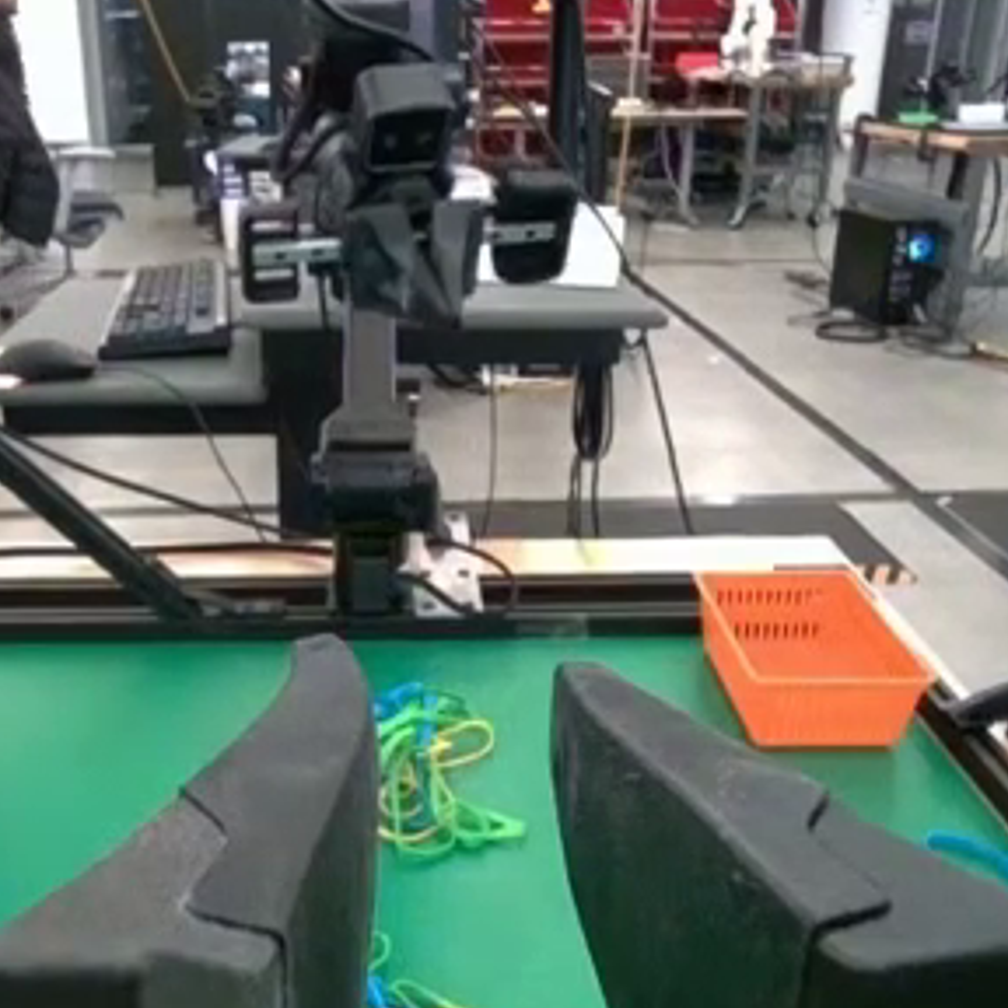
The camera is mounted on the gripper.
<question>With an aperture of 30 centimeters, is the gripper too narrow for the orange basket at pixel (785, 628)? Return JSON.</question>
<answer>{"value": false}</answer>
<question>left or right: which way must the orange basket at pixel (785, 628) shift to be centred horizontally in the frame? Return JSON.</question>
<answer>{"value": "left"}</answer>
